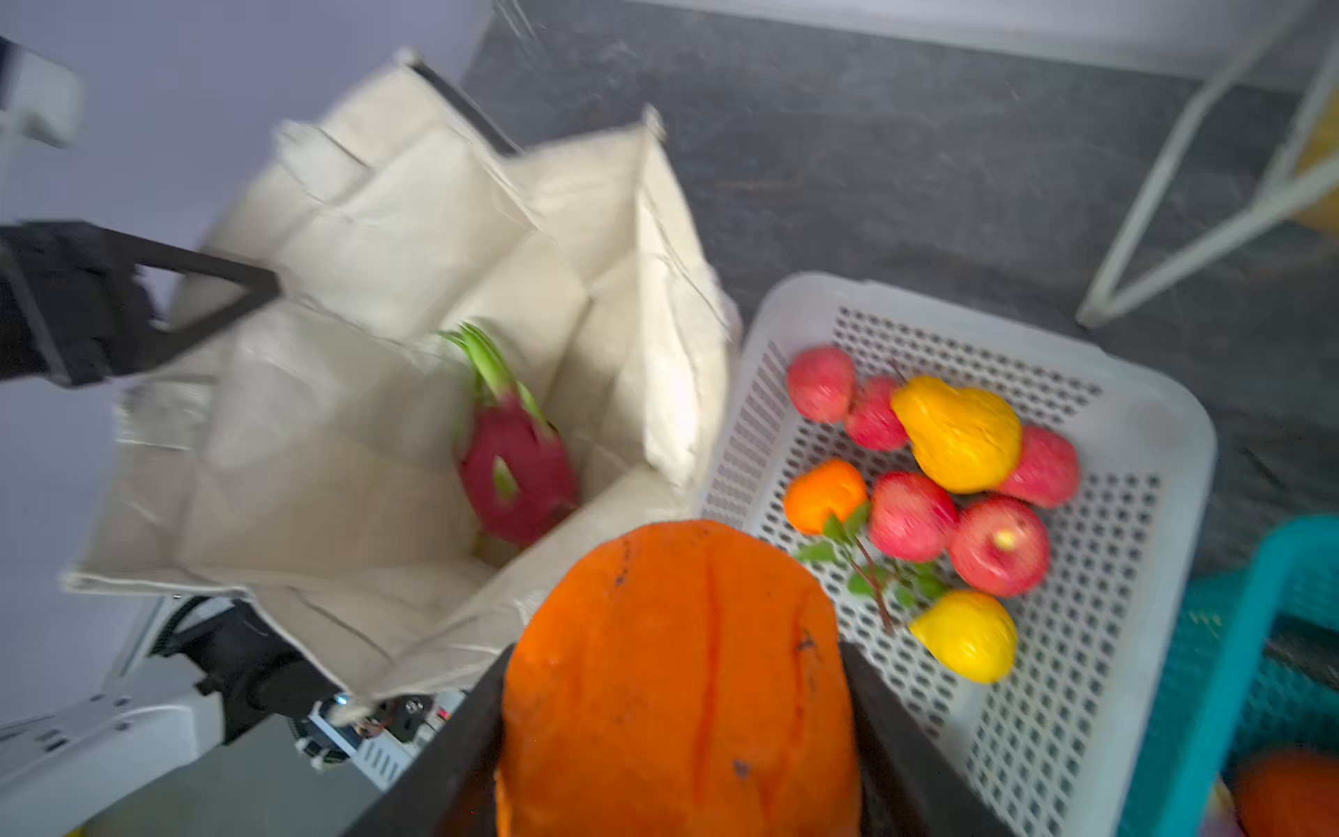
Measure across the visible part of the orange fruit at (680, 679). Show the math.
True size ≈ 5.5 cm
Edges: (506, 679), (845, 679)
Size in the image = 845 - 506 = 339 px
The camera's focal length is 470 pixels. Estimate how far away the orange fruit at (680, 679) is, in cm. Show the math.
Distance = focal length * true size / size in the image = 470 * 5.5 / 339 = 7.6 cm
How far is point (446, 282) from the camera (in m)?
0.362
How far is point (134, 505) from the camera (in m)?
0.226
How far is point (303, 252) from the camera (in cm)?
29.6
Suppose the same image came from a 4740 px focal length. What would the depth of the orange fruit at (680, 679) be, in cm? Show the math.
Distance = focal length * true size / size in the image = 4740 * 5.5 / 339 = 76.9 cm
